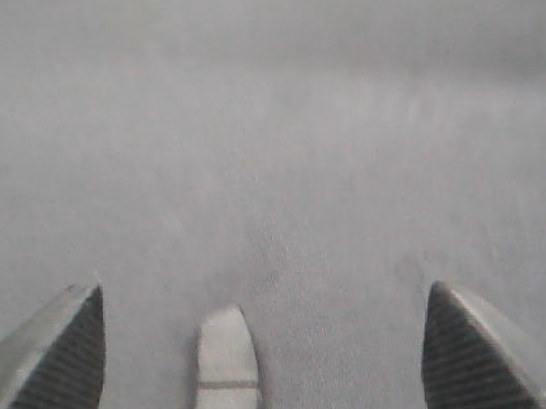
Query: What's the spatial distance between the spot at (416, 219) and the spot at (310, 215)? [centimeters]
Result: Approximately 7.4 cm
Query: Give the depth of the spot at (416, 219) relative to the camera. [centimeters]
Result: Approximately 45.4 cm
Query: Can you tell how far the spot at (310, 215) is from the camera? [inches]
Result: Approximately 18.0 in
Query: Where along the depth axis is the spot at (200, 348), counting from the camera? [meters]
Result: Approximately 0.377 m
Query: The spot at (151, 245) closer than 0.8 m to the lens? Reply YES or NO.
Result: YES
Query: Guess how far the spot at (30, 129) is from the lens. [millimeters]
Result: Approximately 513 mm
